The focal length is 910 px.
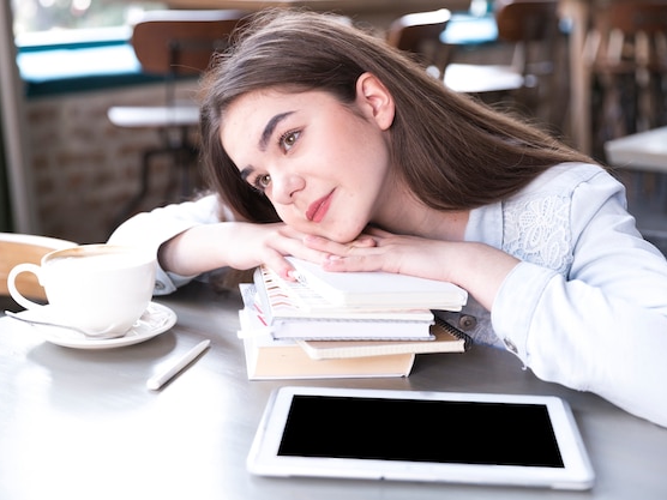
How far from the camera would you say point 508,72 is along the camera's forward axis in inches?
176

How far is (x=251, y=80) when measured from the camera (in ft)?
3.58

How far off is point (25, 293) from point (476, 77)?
10.0 feet

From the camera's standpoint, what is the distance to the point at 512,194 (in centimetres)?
116

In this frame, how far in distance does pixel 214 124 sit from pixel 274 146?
0.18m

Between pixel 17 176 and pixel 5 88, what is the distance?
12.3 inches

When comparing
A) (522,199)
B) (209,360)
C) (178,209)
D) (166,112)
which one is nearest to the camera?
(209,360)

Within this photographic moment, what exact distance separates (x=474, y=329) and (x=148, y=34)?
2169 mm

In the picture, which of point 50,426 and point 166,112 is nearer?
point 50,426

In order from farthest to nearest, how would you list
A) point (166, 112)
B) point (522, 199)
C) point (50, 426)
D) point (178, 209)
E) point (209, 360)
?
point (166, 112) > point (178, 209) > point (522, 199) > point (209, 360) > point (50, 426)

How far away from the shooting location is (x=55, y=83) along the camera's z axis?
377 centimetres

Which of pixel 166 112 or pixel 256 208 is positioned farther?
pixel 166 112

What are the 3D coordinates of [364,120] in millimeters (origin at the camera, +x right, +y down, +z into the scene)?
(38, -160, 1127)

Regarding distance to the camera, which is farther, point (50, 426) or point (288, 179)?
point (288, 179)

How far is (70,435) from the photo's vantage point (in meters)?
0.78

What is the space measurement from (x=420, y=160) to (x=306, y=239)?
203mm

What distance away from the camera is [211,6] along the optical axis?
383 cm

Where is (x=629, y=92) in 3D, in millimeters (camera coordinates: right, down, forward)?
(1698, -903, 5262)

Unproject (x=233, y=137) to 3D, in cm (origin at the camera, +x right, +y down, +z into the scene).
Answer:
(-12, -14, 110)

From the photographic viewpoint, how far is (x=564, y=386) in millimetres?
889

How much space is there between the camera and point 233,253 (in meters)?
1.17

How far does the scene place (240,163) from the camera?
1.10m

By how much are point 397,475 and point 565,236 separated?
1.66 ft
